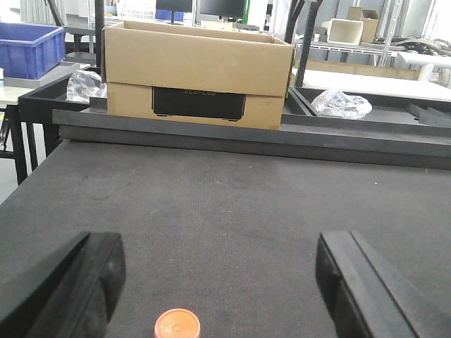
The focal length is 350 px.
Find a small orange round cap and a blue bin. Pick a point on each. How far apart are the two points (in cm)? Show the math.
Small orange round cap: pixel (177, 324), depth ≈ 35.7 cm
Blue bin: pixel (28, 49), depth ≈ 134.9 cm
Gap across the image ≈ 90.5 cm
Depth gap = 134.9 − 35.7 = 99.2 cm
Straight-line distance = √(gap across the image² + depth gap²) = √(90.5² + 99.2²) = 134.3 cm
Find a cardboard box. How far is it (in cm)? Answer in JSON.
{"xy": [198, 74], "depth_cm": 86.9}
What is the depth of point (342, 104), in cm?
171.1
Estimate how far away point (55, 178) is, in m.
0.736
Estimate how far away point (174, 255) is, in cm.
55.8
